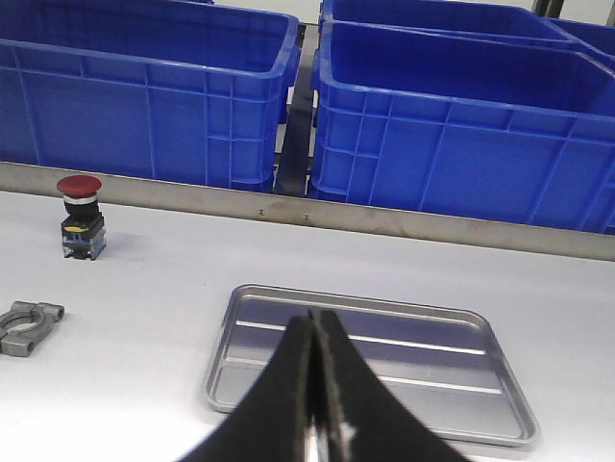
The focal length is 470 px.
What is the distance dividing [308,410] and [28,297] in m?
0.409

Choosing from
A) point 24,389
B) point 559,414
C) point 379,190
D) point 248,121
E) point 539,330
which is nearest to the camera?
point 24,389

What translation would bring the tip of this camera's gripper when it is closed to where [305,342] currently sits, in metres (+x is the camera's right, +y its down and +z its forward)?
(-0.003, -0.007, -0.020)

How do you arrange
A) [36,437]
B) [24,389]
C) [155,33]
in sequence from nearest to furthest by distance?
[36,437] → [24,389] → [155,33]

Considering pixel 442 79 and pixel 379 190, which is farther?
pixel 442 79

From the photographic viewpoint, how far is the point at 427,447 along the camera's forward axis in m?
0.063

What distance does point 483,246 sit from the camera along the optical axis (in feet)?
1.945

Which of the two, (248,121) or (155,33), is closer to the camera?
(248,121)

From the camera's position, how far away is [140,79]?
514 millimetres

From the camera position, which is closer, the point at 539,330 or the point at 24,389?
the point at 24,389

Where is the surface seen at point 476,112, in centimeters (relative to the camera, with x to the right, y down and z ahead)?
(18.4, -11.6, 51.1)

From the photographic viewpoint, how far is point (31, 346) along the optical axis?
351mm

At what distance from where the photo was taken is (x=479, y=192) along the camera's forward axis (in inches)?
22.43

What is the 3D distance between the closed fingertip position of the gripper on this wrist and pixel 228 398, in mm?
242

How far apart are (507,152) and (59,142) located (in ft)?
1.715

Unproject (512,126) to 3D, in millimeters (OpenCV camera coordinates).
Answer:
(225, -101, 517)

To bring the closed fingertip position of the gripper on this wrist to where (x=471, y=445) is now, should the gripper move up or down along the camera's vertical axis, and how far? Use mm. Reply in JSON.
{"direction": "down", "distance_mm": 122}

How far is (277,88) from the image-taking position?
20.84 inches

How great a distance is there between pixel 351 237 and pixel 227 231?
0.491 feet

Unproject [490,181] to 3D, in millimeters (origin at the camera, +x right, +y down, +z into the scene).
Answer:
(219, -45, 561)

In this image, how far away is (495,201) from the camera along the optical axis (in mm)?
577

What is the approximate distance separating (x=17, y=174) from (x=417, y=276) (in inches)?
19.28

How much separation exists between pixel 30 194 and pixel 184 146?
202mm

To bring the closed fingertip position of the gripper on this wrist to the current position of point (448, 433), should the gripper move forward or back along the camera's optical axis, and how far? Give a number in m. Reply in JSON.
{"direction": "forward", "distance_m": 0.213}

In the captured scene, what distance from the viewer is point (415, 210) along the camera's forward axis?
59.1cm

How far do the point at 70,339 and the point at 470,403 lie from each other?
0.310m

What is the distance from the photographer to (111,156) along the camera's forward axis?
57.5cm
